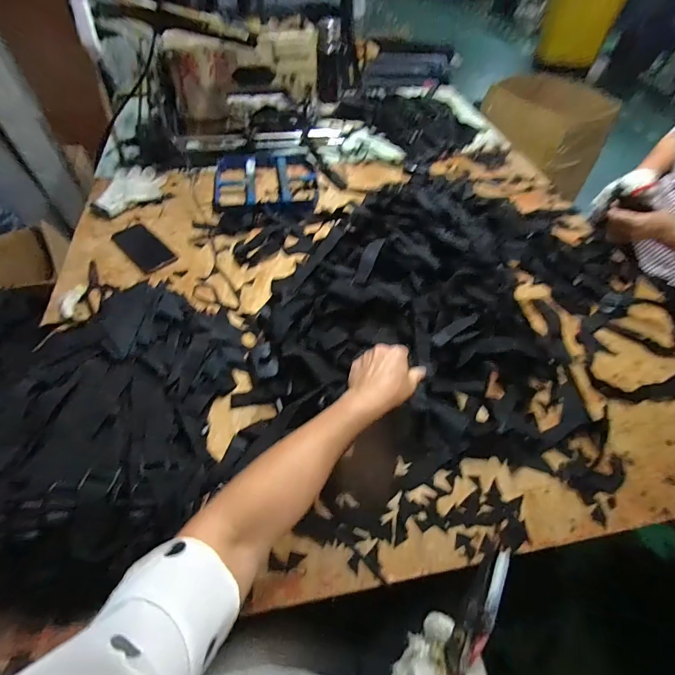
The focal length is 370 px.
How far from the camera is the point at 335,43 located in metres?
1.222

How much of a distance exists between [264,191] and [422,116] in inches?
21.64

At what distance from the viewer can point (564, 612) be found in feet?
3.515

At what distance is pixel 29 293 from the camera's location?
36.31 inches

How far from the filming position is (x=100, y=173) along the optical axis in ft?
3.343

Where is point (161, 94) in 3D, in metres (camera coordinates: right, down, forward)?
(-0.532, -0.732, 1.110)

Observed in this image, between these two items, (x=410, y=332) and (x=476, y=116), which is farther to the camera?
(x=476, y=116)

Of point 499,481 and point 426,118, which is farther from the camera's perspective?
point 426,118

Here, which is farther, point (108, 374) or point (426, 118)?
point (426, 118)

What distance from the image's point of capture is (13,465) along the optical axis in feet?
1.227

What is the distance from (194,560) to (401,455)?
1.101 feet

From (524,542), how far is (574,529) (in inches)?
2.87

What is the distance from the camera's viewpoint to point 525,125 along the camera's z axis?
188.1cm

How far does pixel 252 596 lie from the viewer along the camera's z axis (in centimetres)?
43.5

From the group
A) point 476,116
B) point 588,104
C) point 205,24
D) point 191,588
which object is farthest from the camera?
point 588,104

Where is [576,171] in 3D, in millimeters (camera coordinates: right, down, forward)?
(1209, -842, 1867)

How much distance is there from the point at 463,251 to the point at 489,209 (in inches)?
12.49

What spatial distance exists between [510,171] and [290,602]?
1.165 m

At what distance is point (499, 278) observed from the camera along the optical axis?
633mm

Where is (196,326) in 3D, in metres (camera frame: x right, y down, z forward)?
(-0.226, -0.017, 0.593)

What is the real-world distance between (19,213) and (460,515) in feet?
6.476

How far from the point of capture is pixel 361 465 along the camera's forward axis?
532 mm

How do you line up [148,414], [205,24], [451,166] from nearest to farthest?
[148,414] → [205,24] → [451,166]
